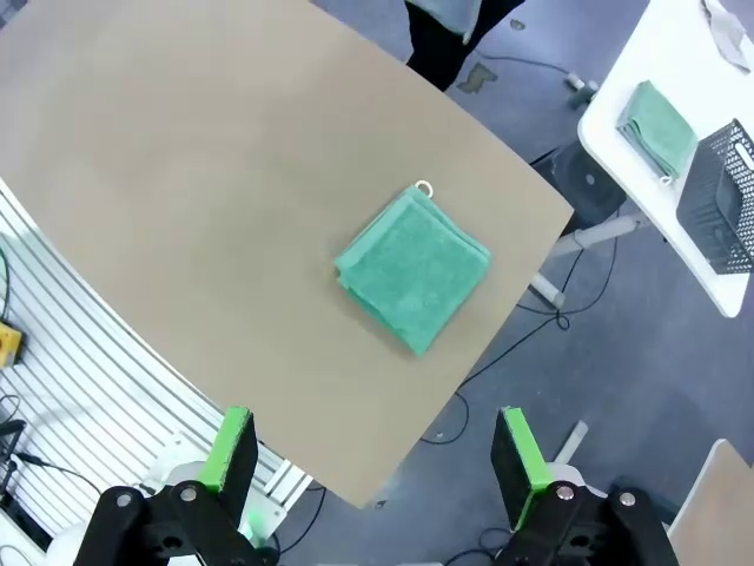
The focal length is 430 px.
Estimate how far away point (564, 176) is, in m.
1.203
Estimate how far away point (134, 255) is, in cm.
55.1
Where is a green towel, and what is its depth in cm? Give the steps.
Location: (412, 265)
Edges: (368, 227), (457, 308)
Span in pixels = sqrt((457 - 368)^2 + (308 - 227)^2) = 120 px
Actual span ≈ 16.8 cm
Distance = focal length * actual span / span in pixels = 430 * 16.8 / 120 = 60.2 cm
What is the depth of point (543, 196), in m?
0.670
